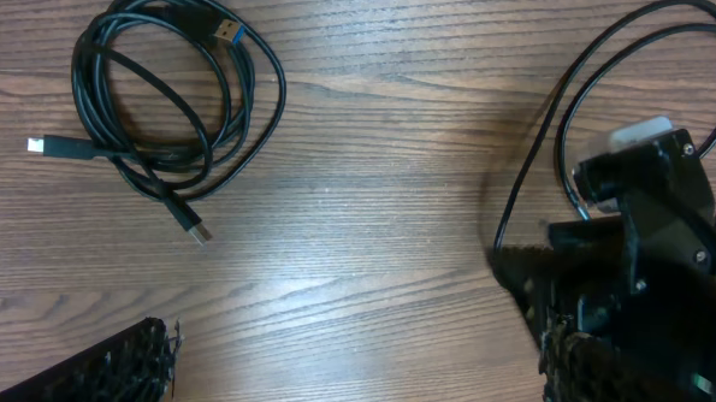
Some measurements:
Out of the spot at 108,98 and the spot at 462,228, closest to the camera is the spot at 108,98.
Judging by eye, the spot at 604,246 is 21 cm from the camera.
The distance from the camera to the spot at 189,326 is 33 cm.
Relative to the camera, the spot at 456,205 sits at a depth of 32 cm.
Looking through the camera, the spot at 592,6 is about 27 cm away.
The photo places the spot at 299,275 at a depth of 32 cm.
